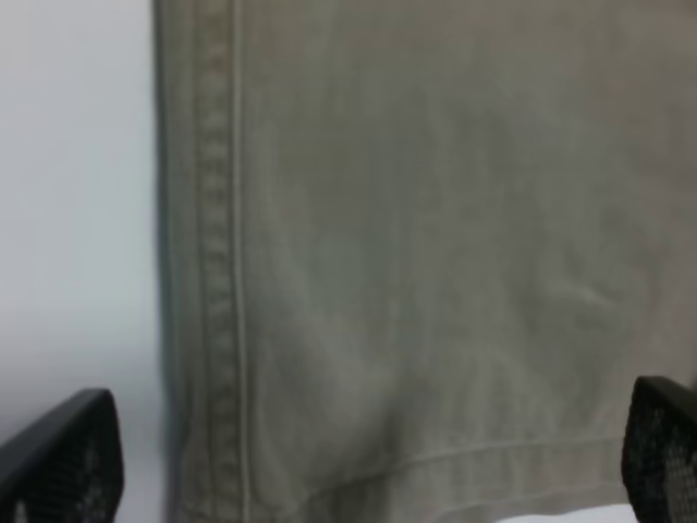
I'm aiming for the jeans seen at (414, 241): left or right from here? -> Right.
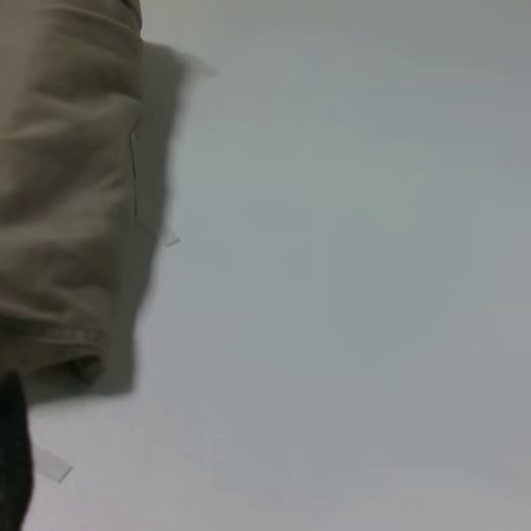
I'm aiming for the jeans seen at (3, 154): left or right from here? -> Left.
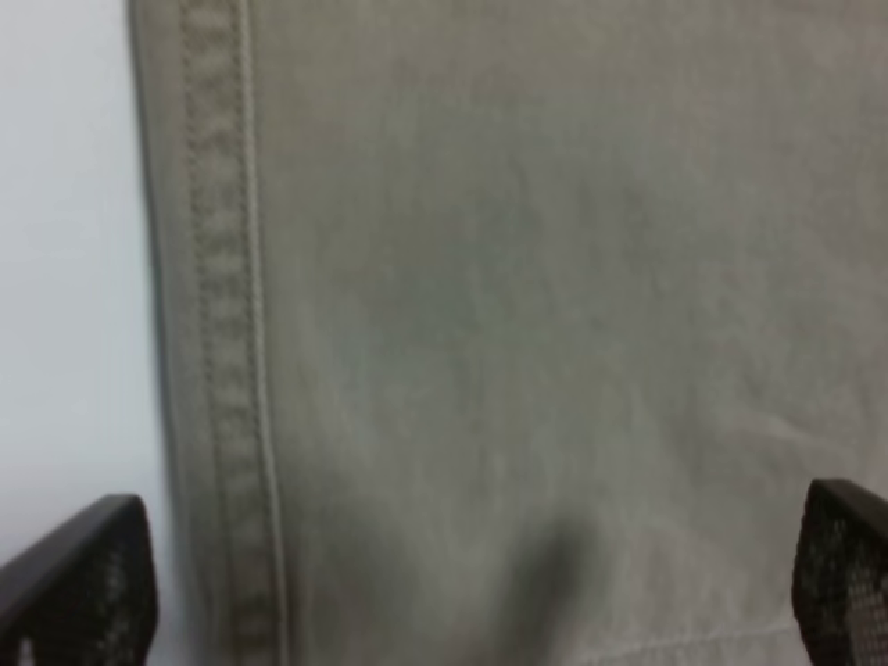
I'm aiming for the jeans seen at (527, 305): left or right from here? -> Right.
